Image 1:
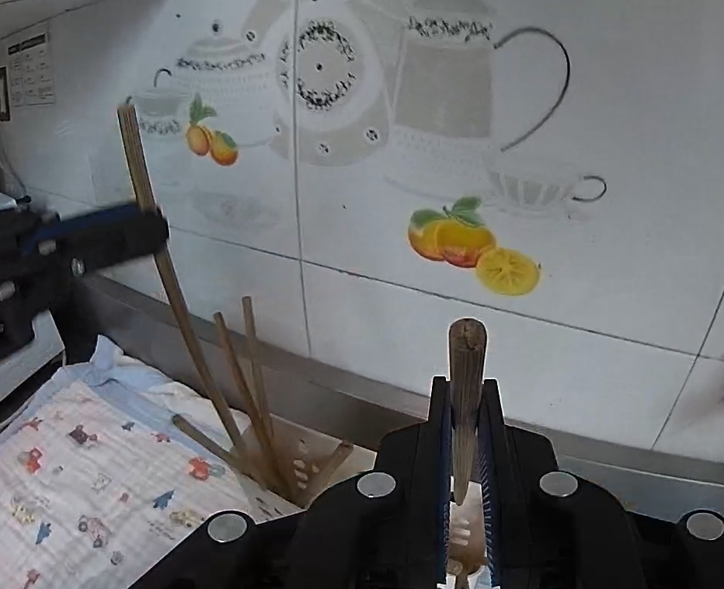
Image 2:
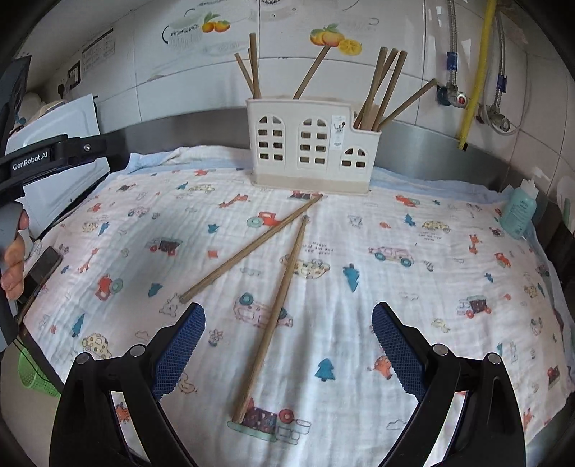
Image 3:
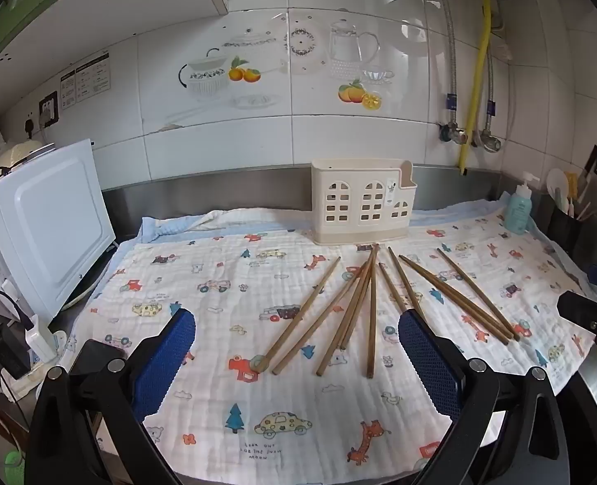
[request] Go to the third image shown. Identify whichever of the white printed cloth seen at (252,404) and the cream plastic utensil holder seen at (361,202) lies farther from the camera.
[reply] the cream plastic utensil holder
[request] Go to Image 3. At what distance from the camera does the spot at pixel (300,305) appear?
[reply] 12.9 inches
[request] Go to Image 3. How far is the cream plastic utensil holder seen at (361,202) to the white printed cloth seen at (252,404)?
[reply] 13.5 inches
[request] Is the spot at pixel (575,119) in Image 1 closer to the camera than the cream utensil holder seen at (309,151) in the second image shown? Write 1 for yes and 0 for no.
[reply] 1
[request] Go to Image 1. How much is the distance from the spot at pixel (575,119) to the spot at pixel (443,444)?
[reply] 9.3 inches
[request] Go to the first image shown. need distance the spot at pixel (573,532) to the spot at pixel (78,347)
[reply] 30.4 inches
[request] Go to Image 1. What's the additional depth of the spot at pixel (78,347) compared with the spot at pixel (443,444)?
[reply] 22.2 inches
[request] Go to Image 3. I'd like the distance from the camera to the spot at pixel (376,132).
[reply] 20.2 inches
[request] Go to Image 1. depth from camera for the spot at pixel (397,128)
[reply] 12.3 inches
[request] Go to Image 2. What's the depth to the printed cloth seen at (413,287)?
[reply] 7.9 inches
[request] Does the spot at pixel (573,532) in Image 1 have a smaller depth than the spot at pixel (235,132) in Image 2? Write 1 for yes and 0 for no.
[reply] 1
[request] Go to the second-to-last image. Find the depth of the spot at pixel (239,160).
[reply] 16.4 inches
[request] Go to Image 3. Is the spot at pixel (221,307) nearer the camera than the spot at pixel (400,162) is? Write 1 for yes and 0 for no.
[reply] 1
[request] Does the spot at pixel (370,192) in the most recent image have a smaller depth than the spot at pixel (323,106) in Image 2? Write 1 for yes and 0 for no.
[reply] 0
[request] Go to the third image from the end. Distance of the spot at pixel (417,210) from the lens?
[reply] 13.2 inches
